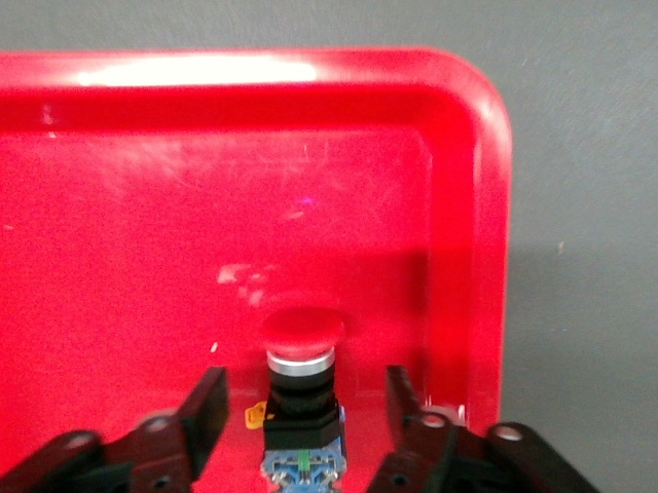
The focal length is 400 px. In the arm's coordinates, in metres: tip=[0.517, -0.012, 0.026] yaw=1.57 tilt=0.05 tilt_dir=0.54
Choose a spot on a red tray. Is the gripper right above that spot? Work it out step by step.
Red tray: at (190, 194)
Spot straight below the gripper: (307, 399)
Offset right in the image ≈ -0.051 m
Offset up in the image ≈ 0.086 m
Image right, in the arm's axes = (cos(yaw), sin(yaw)) = (cos(1.57), sin(1.57)) = (0.001, 1.000)
Image up, in the arm's axes = (-sin(yaw), cos(yaw)) = (-1.000, 0.001)
Move = offset right * image right + offset up * image up = -0.051 * (0.001, 1.000) + 0.086 * (-1.000, 0.001) = (-0.086, -0.051) m
Goal = tip + move = (0.517, -0.012) + (-0.086, -0.051) = (0.431, -0.063) m
Length of the move = sqrt((-0.086)^2 + (-0.051)^2) = 0.100 m
Lined up (within 0.02 m)? 0.100 >= 0.02, so no
